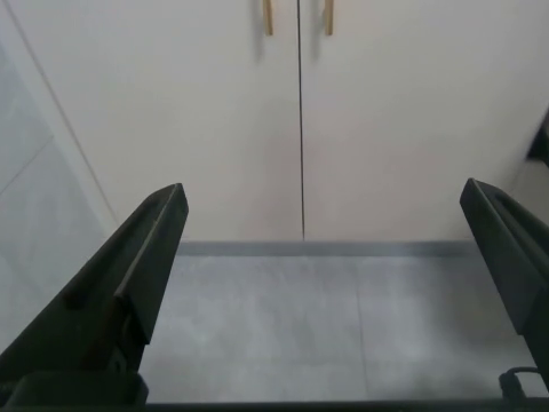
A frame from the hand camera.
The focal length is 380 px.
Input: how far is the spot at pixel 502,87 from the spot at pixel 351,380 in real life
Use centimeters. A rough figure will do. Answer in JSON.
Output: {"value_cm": 59}
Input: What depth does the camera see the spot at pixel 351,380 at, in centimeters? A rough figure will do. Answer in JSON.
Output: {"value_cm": 71}
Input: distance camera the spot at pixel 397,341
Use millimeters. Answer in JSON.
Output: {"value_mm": 761}
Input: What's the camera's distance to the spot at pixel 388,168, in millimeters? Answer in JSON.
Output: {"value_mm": 676}
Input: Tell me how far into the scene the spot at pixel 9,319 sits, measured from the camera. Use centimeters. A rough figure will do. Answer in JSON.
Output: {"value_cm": 57}
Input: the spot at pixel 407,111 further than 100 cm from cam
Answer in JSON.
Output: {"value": false}
